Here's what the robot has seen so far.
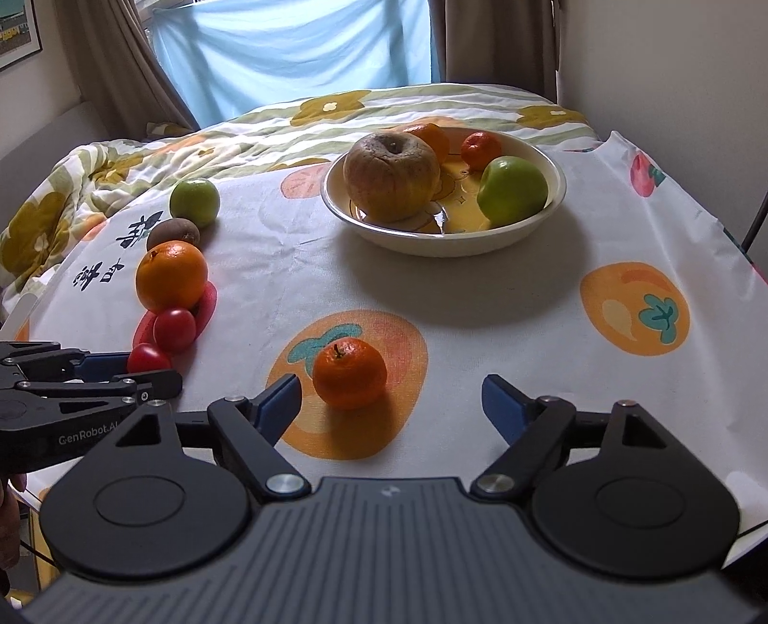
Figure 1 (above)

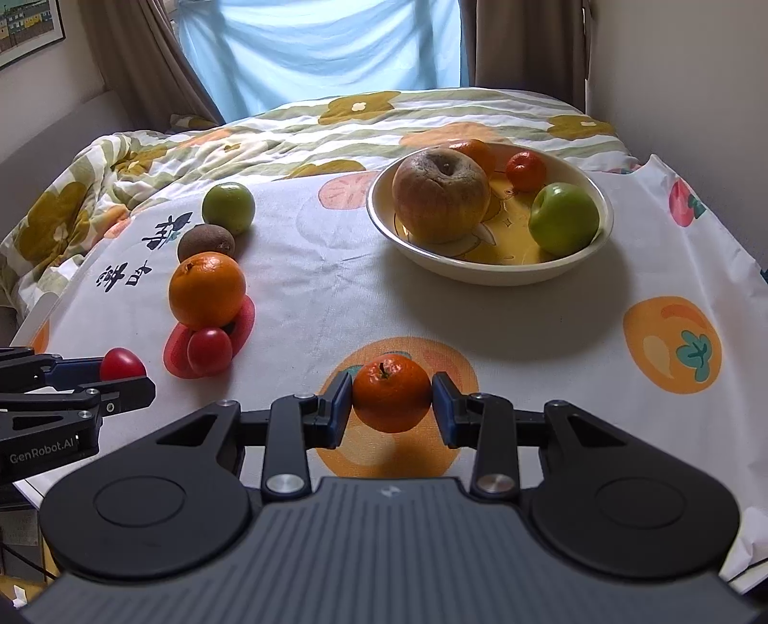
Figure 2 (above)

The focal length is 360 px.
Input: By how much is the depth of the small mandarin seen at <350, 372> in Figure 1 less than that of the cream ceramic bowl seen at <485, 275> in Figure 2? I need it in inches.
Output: 1.8 in
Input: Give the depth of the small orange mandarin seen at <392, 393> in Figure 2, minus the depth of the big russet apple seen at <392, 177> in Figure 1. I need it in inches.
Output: -4.2 in
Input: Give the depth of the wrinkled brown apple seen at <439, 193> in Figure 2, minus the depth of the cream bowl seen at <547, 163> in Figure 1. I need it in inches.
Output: -1.9 in
